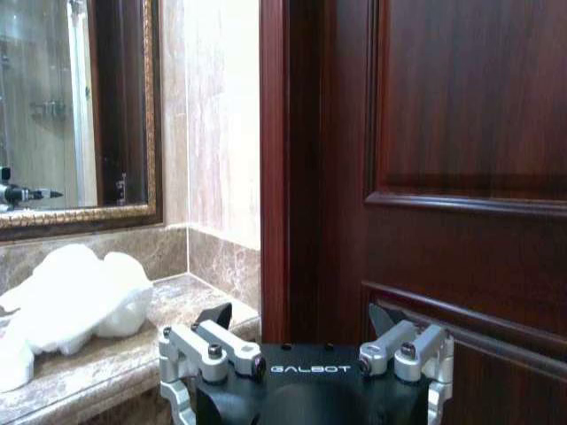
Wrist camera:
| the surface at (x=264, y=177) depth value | 64.5 centimetres |
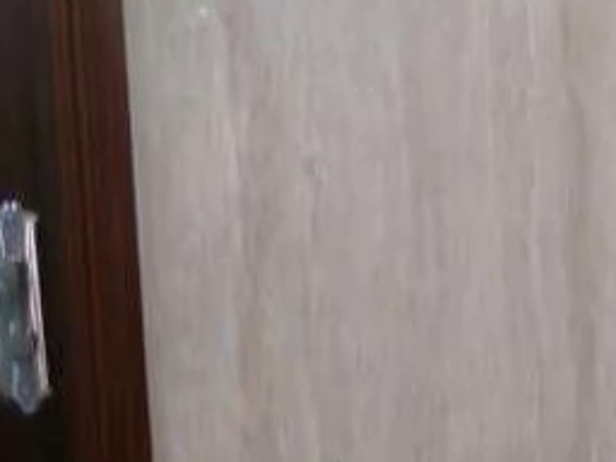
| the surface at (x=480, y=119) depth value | 76.2 centimetres |
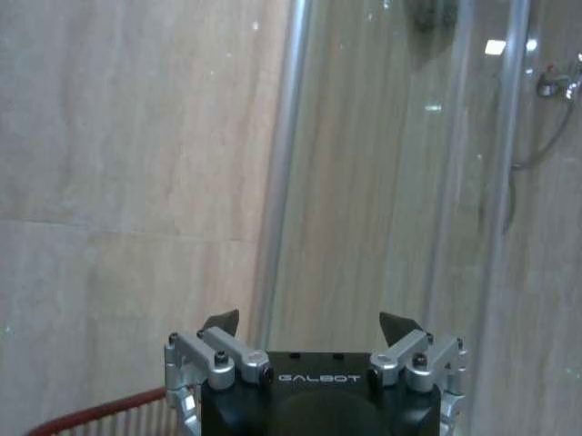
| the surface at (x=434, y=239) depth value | 125.5 centimetres |
